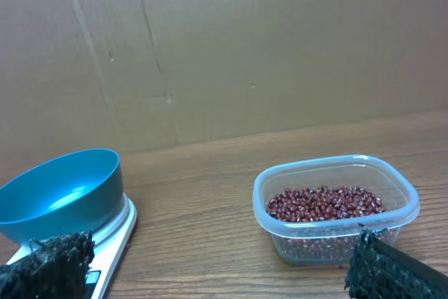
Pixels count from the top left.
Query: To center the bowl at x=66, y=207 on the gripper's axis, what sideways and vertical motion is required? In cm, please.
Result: Left by 17.5 cm; down by 11.1 cm
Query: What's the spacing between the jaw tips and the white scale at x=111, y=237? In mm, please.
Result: 307 mm
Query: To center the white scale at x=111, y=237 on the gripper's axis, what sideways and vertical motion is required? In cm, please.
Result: Left by 14.9 cm; down by 18.0 cm
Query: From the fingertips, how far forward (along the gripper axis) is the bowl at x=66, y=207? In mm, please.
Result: 168 mm
